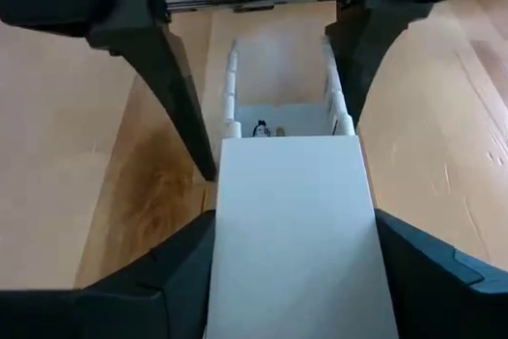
- For the fingertips to meet the plain white plastic cover strip at [300, 295], what sideways, vertical and forward/back shift is required?
- 0.3 centimetres to the left, 0.4 centimetres down, 2.9 centimetres back
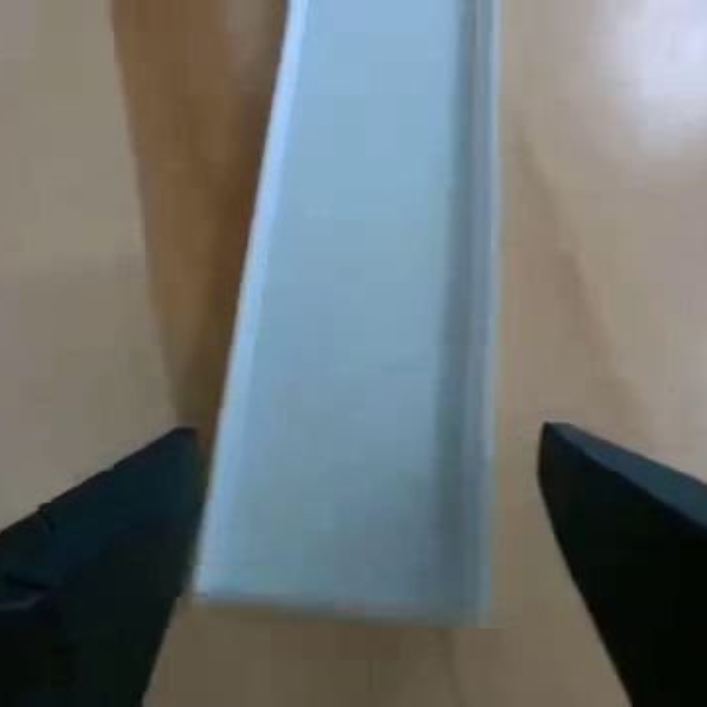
- For the fingertips to meet the plain white plastic cover strip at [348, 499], what sideways, vertical and forward/back shift is required?
- 0.8 centimetres to the left, 1.4 centimetres down, 1.0 centimetres forward
